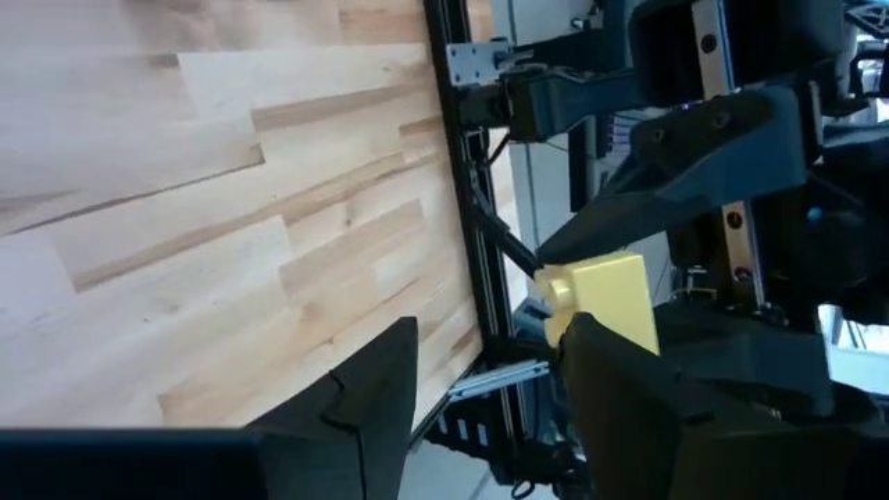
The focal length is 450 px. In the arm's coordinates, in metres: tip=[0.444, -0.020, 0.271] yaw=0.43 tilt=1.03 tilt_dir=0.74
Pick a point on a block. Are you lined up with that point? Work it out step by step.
Block: pixel (600, 297)
Going straight down, the gripper lands at: (59, 266)
Error right in the picture ≈ 0.024 m
Error up in the picture ≈ 0.007 m (as if seen from straight overhead; perspective puts the point's pixel below the landing spot)
Picture right, in the arm's axes = (cos(yaw), sin(yaw)) = (cos(0.43), sin(0.43)) = (0.909, 0.417)
Picture up, in the arm's axes = (-sin(yaw), cos(yaw)) = (-0.417, 0.909)
Move = error right × picture right + error up × picture up = 0.024 × (0.909, 0.417) + 0.007 × (-0.417, 0.909) = (0.019, 0.016) m
New position = tip + move = (0.444, -0.020) + (0.019, 0.016) = (0.463, -0.004) m
Distance to move = √(0.019² + 0.016²) = 0.025 m
Lined up (within 0.02 m)? 0.025 ≥ 0.02, so no
